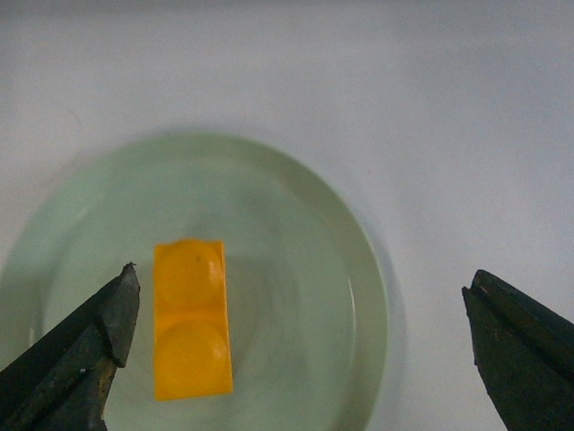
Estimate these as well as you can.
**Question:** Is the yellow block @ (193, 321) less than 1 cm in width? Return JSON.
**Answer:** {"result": false}

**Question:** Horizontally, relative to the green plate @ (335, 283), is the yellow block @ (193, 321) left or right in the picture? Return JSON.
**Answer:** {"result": "left"}

